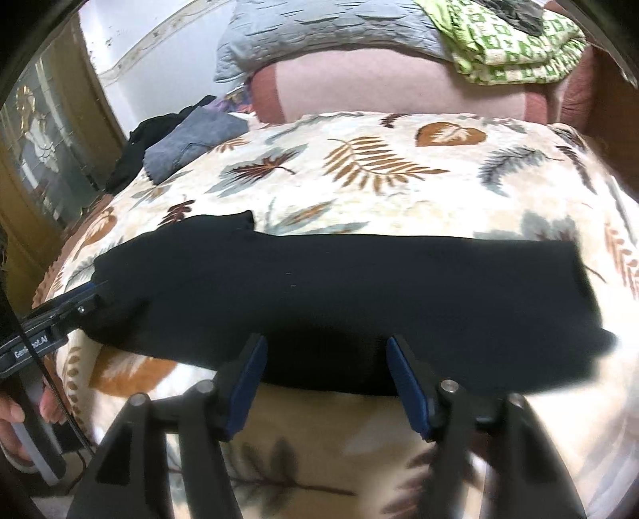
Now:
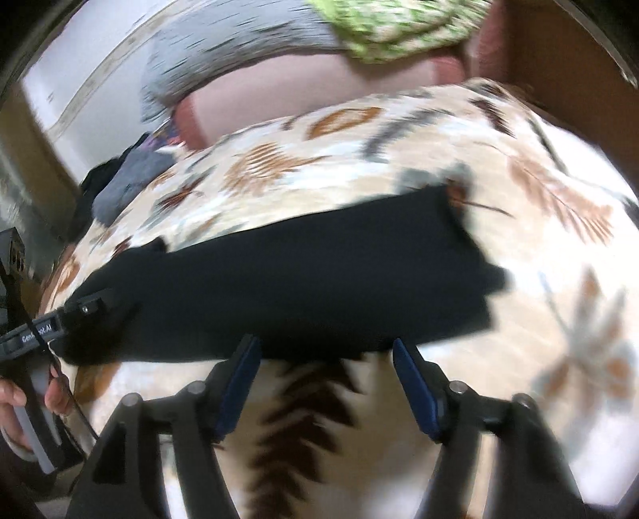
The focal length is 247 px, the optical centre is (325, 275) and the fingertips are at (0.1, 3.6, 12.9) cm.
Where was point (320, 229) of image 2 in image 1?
[468, 256]
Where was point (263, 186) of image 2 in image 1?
[380, 184]
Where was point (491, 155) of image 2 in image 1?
[590, 216]
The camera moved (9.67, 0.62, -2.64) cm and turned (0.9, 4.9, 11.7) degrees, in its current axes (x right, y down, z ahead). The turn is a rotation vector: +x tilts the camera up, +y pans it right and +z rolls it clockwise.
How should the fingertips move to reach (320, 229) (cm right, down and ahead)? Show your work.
In image 1: (468, 256)
Lens distortion: too large to triangulate
Estimated depth ≈ 18.6 cm
Right of the camera = (x - centre x) · depth / focal length = (320 - 325) · 18.6 / 247 = -0.4 cm
Down from the camera = (y - centre y) · depth / focal length = (229 - 275) · 18.6 / 247 = -3.5 cm
From the fingertips = (right, down, depth) - fingertips = (-0.4, -3.5, 18.6) - (0.1, 3.6, 12.9) = (-0.5, -7.1, 5.7) cm
Would the fingertips close on that exact spot? no
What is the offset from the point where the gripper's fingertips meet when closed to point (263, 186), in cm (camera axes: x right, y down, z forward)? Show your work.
In image 1: (380, 184)
Lens distortion: too large to triangulate
Estimated depth ≈ 28.6 cm
Right of the camera ≈ -7.7 cm
Down from the camera ≈ -11.1 cm
From the fingertips = (right, down, depth) - fingertips = (-7.7, -11.1, 28.6) - (0.1, 3.6, 12.9) = (-7.8, -14.7, 15.7) cm
Would the fingertips close on that exact spot? no
